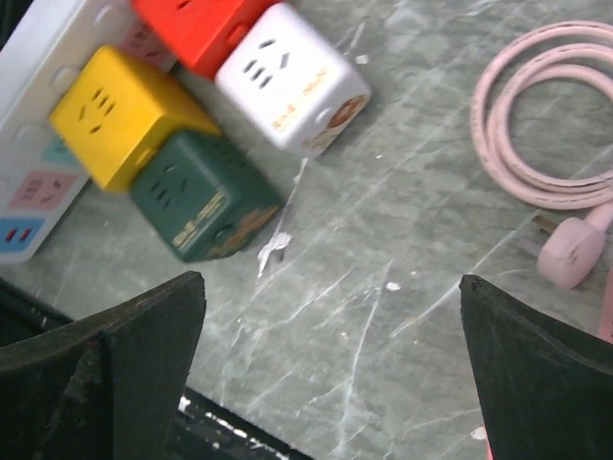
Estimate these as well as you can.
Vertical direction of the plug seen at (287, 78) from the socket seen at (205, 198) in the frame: up
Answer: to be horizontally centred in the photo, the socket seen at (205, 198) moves right.
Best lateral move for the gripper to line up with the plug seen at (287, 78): left.
